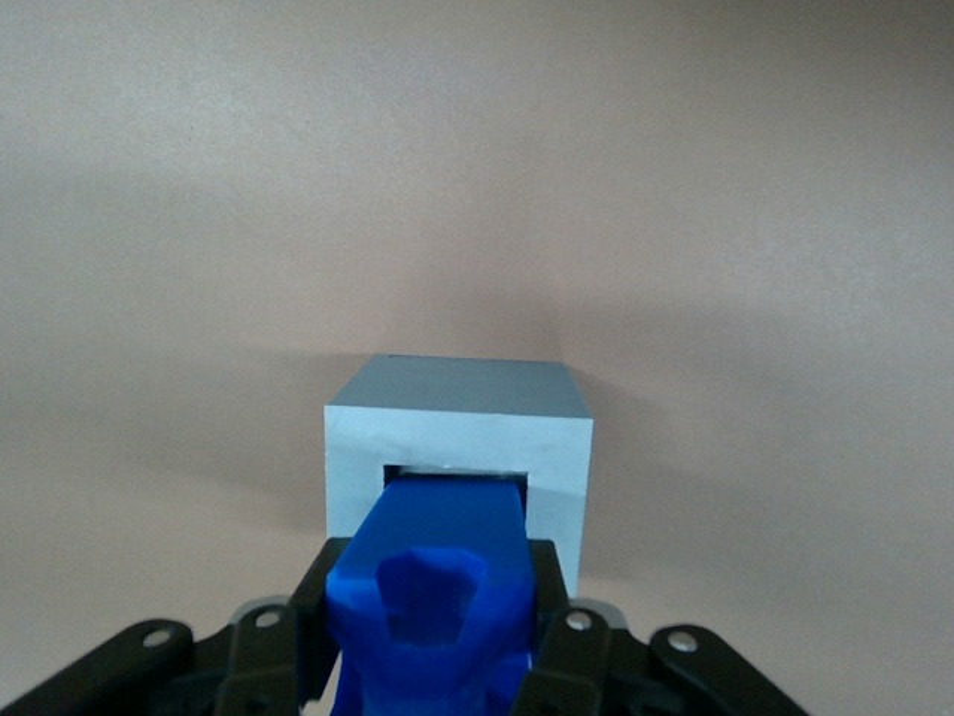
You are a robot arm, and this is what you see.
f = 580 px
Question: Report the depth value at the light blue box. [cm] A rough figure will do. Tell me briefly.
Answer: 19 cm or so.

